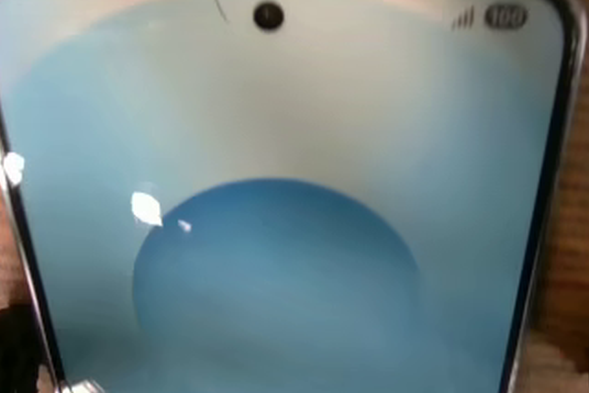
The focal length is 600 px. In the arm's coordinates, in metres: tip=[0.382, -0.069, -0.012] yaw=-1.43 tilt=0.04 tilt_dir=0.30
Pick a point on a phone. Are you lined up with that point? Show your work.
Phone: pixel (274, 127)
Spot straight below the gripper: (320, 343)
Error right in the image ≈ -0.006 m
Error up in the image ≈ 0.039 m
Image right, in the arm's axes = (cos(yaw), sin(yaw)) = (cos(-1.43), sin(-1.43)) = (0.140, -0.990)
Image up, in the arm's axes = (-sin(yaw), cos(yaw)) = (0.990, 0.140)
Move = error right × image right + error up × image up = -0.006 × (0.140, -0.990) + 0.039 × (0.990, 0.140) = (0.038, 0.011) m
Goal = tip + move = (0.382, -0.069) + (0.038, 0.011) = (0.420, -0.058) m
Distance to move = √(0.038² + 0.011²) = 0.040 m
Lined up (within 0.02 m)? 0.040 ≥ 0.02, so no
